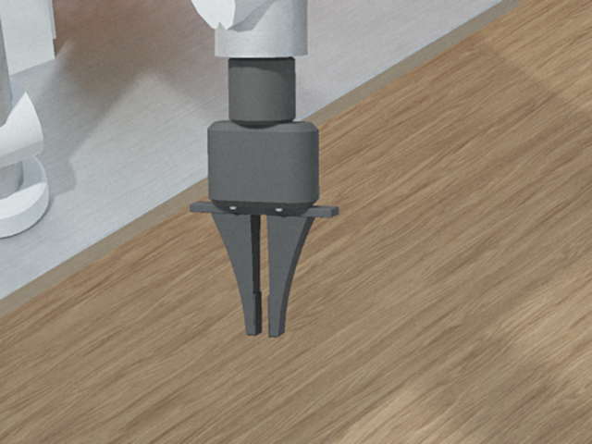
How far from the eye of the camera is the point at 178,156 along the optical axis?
1748 millimetres

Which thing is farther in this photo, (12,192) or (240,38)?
(12,192)

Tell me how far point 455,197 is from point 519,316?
0.28 meters

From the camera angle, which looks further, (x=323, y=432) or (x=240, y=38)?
(x=323, y=432)

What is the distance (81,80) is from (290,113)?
0.77 m

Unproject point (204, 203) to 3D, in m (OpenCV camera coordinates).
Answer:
(-0.064, -0.013, 1.136)

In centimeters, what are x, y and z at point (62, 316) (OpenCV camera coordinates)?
(-37.8, 15.4, 260.3)

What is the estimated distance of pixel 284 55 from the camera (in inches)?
42.57

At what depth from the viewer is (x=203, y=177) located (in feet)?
5.67

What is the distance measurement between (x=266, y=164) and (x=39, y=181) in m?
0.62

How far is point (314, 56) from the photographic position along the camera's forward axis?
186.4 centimetres

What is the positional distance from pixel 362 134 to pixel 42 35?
1.16 metres

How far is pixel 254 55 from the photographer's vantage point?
107.7cm

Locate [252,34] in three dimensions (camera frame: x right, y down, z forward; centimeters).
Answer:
(-2.9, -12.5, 107.5)

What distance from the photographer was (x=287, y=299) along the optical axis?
3.713 ft

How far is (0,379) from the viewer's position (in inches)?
99.00

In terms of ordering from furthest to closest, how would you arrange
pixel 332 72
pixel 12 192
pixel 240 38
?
1. pixel 332 72
2. pixel 12 192
3. pixel 240 38

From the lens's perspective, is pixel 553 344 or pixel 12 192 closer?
pixel 12 192

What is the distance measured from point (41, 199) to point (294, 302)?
1.02m

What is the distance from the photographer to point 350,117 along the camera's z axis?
9.635 ft

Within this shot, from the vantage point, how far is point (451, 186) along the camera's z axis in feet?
9.26

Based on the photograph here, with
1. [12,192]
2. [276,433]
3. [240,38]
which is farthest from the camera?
[276,433]

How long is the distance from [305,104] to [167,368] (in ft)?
2.76
